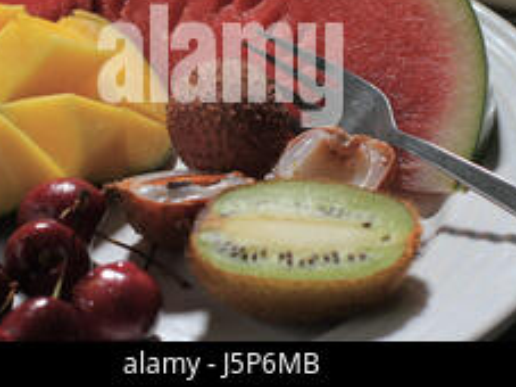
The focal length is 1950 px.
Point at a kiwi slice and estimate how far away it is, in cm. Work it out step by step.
Position in the image: (303, 249)
Edges: (187, 253), (417, 244)
Span in pixels = sqrt((417 - 187)^2 + (253 - 244)^2) = 230 px
Actual span ≈ 6.1 cm
Depth = focal length * actual span / span in pixels = 1950 * 6.1 / 230 = 51.7 cm
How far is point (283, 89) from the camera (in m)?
0.59
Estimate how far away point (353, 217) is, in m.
0.52
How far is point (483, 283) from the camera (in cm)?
52.6
